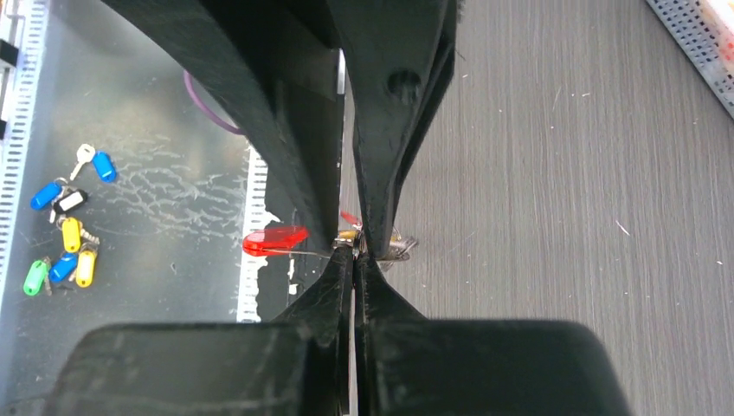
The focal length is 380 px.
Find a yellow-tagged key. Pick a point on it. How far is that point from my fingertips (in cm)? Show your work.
Where the fingertips would meet: at (354, 258), depth ≈ 14.9 cm
Yellow-tagged key: at (69, 225), depth ≈ 51.5 cm
Forward = object depth - fingertip depth = 51.5 - 14.9 = 36.6 cm
Right of the fingertips ≈ -40.4 cm
Down from the fingertips ≈ 0.0 cm
Total distance = √(forward² + right² + down²) = √(36.6² + (-40.4)² + 0.0²) = 54.5 cm
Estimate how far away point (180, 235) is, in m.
0.514
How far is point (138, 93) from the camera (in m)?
0.547
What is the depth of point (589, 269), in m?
0.481
